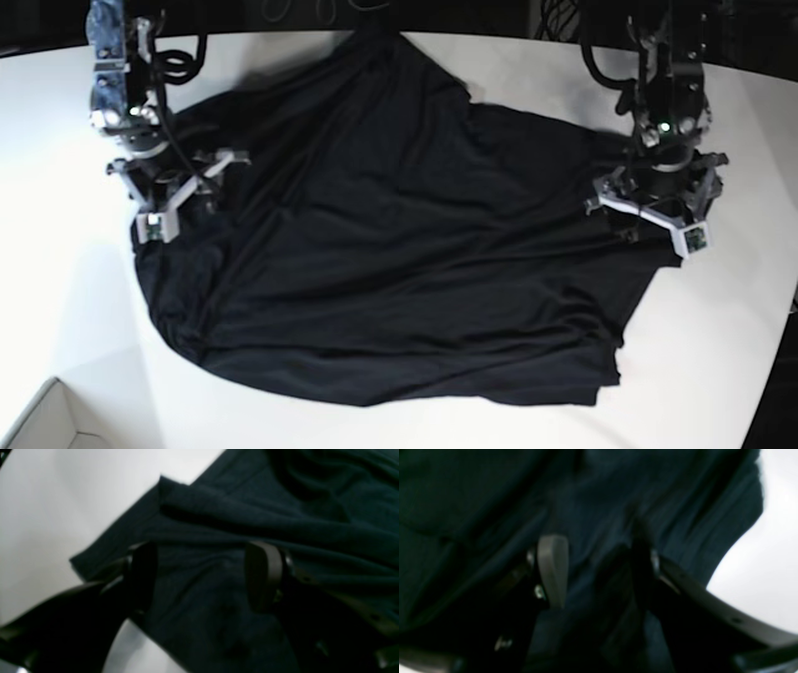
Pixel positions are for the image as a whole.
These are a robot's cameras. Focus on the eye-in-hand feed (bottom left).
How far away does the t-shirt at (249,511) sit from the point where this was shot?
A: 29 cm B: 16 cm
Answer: B
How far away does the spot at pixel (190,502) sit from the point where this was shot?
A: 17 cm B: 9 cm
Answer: A
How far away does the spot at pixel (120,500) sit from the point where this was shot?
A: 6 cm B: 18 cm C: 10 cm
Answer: B
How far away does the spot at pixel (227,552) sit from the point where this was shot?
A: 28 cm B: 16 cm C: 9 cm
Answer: B
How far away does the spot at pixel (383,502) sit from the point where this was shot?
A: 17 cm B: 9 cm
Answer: A
